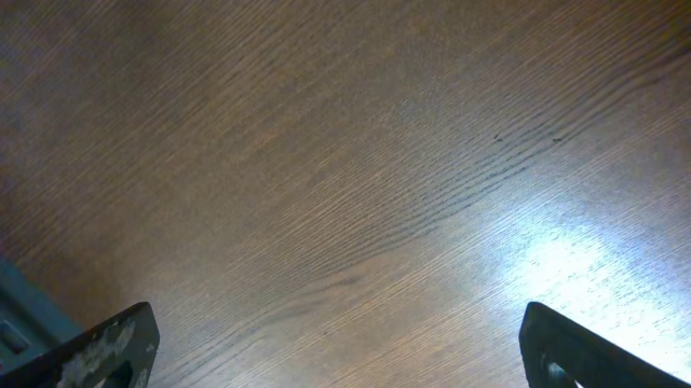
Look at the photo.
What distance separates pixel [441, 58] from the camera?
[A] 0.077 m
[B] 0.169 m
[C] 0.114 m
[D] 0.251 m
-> [D]
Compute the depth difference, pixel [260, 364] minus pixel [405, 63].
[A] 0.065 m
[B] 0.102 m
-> [A]
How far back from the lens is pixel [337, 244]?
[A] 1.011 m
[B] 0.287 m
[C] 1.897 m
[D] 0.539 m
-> [B]
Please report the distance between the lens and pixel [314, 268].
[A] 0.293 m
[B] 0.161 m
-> [A]
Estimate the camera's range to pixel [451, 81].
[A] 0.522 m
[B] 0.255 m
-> [B]
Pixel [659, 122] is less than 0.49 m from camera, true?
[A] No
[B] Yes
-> [B]
